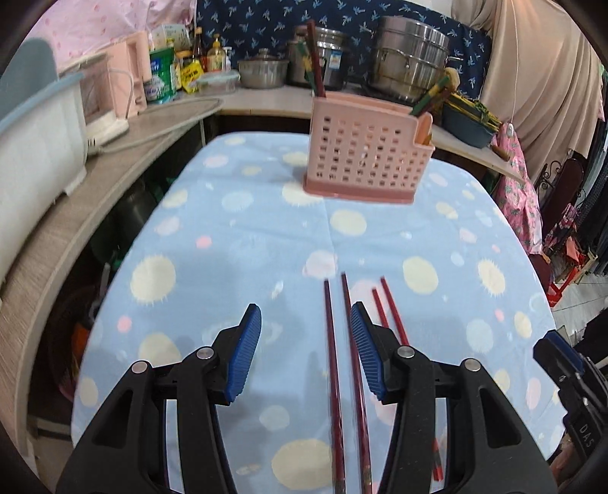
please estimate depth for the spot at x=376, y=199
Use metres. 0.346 m
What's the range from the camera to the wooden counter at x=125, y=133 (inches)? 13.8 in
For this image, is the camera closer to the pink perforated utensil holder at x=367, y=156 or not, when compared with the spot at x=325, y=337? No
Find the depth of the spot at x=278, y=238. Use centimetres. 27.9 cm
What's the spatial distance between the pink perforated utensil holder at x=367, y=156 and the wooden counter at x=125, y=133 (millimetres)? 491 mm
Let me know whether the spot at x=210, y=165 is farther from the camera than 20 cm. Yes
